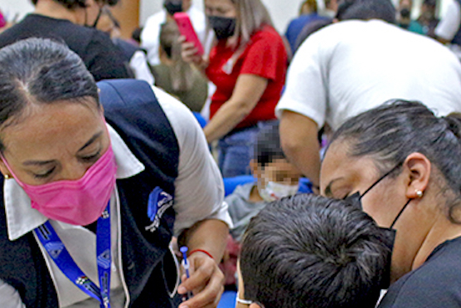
Q1. Distance from the id badge on lanyard located at (x=84, y=279) to the eyeglasses located at (x=361, y=194)?
(A) 2.27 m (B) 1.17 m (C) 0.60 m (D) 4.42 m
A1. (C)

Q2. camera to the id badge on lanyard distance pls
(A) 4.81 m (B) 2.29 m (C) 1.09 m (D) 0.52 m
A2. (B)

Q3. Let me know the depth of the pink face mask located at (x=75, y=193).
(A) 1.07 m (B) 0.53 m (C) 2.15 m
A3. (C)

Q4. Depth of the surface at (x=402, y=78) minus depth of the surface at (x=407, y=181)?
(A) 1.14 m (B) 1.99 m (C) 6.01 m (D) 3.46 m
A4. (A)

